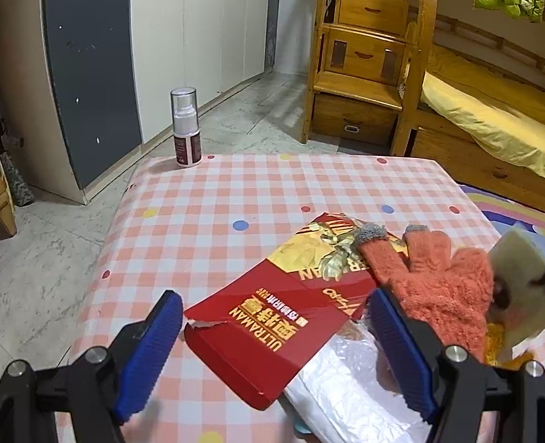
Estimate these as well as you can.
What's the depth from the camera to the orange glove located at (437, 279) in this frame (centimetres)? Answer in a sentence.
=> The camera sees the orange glove located at (437, 279) at a depth of 18.1 centimetres.
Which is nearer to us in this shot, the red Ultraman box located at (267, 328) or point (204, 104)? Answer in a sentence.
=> In the comparison between the red Ultraman box located at (267, 328) and point (204, 104), the closer to the camera is the red Ultraman box located at (267, 328).
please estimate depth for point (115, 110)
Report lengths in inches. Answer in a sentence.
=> The depth of point (115, 110) is 38.1 inches.
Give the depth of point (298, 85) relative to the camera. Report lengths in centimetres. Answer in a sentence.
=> From where the picture was taken, point (298, 85) is about 221.5 centimetres away.
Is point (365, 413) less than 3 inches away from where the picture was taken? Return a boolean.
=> false
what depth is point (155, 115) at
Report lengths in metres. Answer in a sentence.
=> In this image, the depth of point (155, 115) is roughly 1.222 metres.
